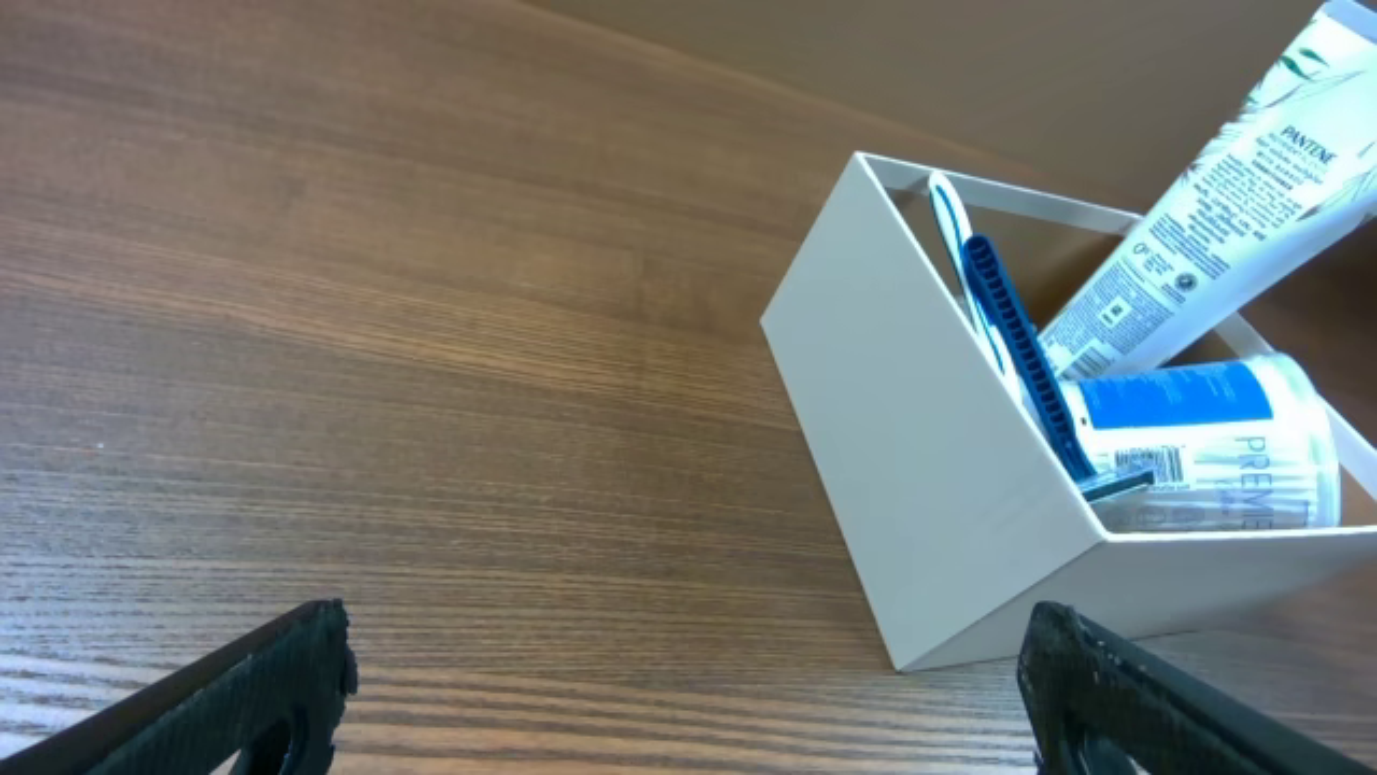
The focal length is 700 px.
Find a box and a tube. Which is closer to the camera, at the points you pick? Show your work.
Box: pixel (977, 539), depth ~ 22.2 cm
Tube: pixel (1274, 192), depth ~ 27.2 cm
Comparison: 22.2 < 27.2
Closer: box
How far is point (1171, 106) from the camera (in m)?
0.639
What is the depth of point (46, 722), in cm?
17.0
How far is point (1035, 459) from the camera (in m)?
0.202
